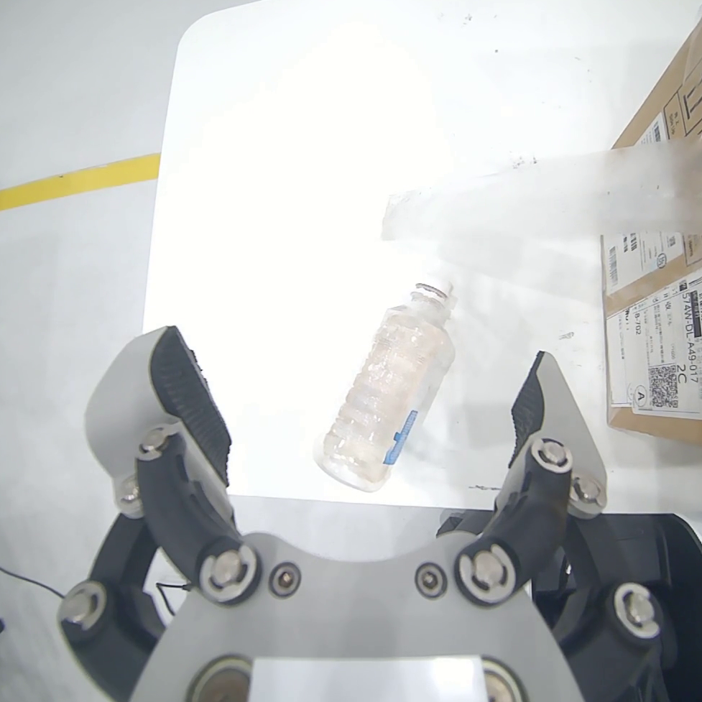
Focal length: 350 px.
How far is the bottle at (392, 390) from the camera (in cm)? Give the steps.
Actual size ≈ 18.0 cm
Edges: (346, 484), (446, 281)
Apparent size = √((446 - 346)² + (484 - 281)²) = 226 px
Depth = focal length × actual size / apparent size = 350 × 18.0 / 226 = 27.9 cm
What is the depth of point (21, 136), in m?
1.308
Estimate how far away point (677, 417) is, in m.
0.196
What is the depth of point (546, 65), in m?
0.334
